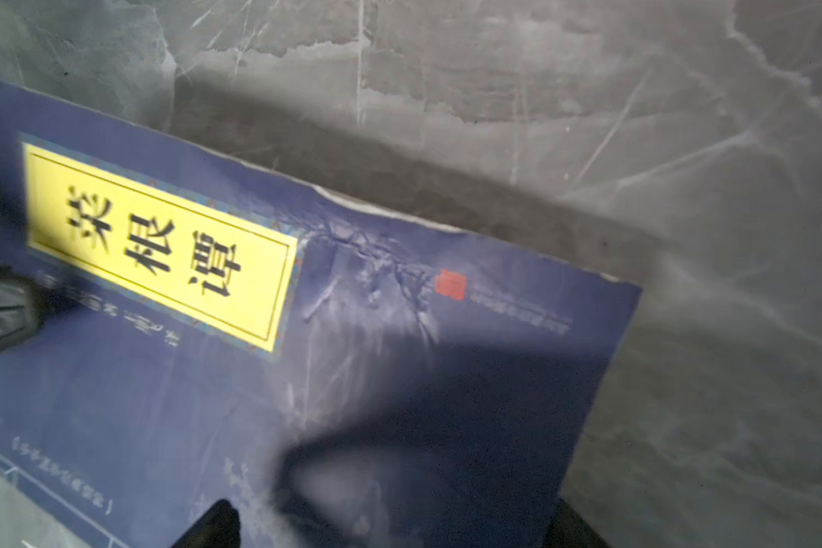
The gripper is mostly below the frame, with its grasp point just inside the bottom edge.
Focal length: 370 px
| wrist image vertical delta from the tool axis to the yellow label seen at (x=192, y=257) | Up: 2.0 inches |
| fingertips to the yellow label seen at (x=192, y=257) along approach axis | 1.7 inches |
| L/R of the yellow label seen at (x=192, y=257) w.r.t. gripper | Left |
